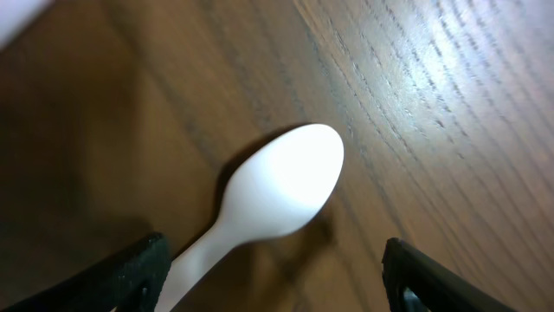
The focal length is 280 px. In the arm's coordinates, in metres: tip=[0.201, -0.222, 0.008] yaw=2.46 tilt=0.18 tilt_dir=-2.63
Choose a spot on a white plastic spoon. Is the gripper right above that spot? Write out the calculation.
White plastic spoon: pixel (280, 187)
Going straight down, the gripper lands at: (271, 231)
Offset right in the image ≈ 0.003 m
Offset up in the image ≈ 0.019 m
Image right, in the arm's axes = (cos(yaw), sin(yaw)) = (cos(2.46), sin(2.46)) = (-0.777, 0.630)
Image up, in the arm's axes = (-sin(yaw), cos(yaw)) = (-0.630, -0.777)
Move = offset right · image right + offset up · image up = 0.003 · (-0.777, 0.630) + 0.019 · (-0.630, -0.777) = (-0.014, -0.013) m
New position = tip + move = (0.201, -0.222) + (-0.014, -0.013) = (0.187, -0.235) m
Distance to move = √((-0.014)² + (-0.013)²) = 0.019 m
Lined up (within 0.02 m)? 0.019 < 0.02, so yes
